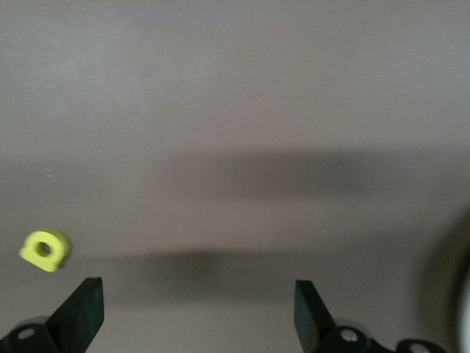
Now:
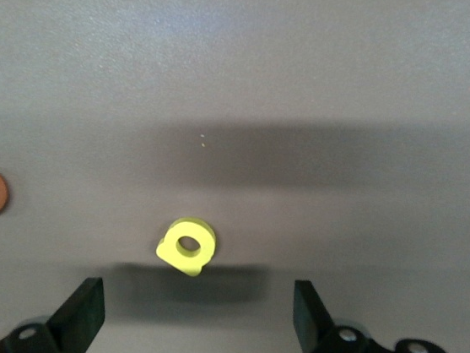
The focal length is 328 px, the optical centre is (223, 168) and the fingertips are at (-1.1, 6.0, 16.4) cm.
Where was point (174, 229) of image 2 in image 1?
[31, 237]
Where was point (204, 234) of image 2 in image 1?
[55, 240]
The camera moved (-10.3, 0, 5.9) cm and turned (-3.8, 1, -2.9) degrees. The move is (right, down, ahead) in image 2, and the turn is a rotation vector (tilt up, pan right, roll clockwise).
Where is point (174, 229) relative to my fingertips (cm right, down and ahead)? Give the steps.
In image 1: (31, 237)
Lens distortion: small
Corrected for the turn = (31, 237) rotated by (3.8, -1, 2.9) degrees = (23, 205)
Shift in x = 23 - 174 = -151 px
Pixels from centre = 23 - 223 = -200 px
Depth = (focal length · move right - pixels from centre · move ahead) / shift = (328 · (-10.3) - (-200) · 5.9) / (-151) = (-3378.4 - (-1180)) / (-151) = -2198.4 / (-151) = 14.6 cm
Right of the camera = (x - centre x) · depth / focal length = (174 - 223) · 14.6 / 328 = -2.2 cm
Down from the camera = (y - centre y) · depth / focal length = (229 - 168) · 14.6 / 328 = 2.7 cm
From the fingertips = (right, down, depth) - fingertips = (-2.2, 2.7, 14.6) - (-1.1, 6.0, 16.4) = (-1.1, -3.3, -1.8) cm
Would closing now pinch that exact spot? no
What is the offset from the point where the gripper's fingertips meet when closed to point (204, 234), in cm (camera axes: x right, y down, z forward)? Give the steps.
In image 1: (55, 240)
Lens distortion: small
Corrected for the turn = (55, 240) rotated by (3.8, -1, 2.9) degrees = (47, 209)
Shift in x = 47 - 204 = -157 px
Pixels from centre = 47 - 223 = -176 px
Depth = (focal length · move right - pixels from centre · move ahead) / shift = (328 · (-10.3) - (-176) · 5.9) / (-157) = (-3378.4 - (-1038.4)) / (-157) = -2340 / (-157) = 14.9 cm
Right of the camera = (x - centre x) · depth / focal length = (204 - 223) · 14.9 / 328 = -0.9 cm
Down from the camera = (y - centre y) · depth / focal length = (234 - 168) · 14.9 / 328 = 3.0 cm
From the fingertips = (right, down, depth) - fingertips = (-0.9, 3.0, 14.9) - (-1.1, 6.0, 16.4) = (0.2, -3.0, -1.5) cm
Would closing now pinch that exact spot? no
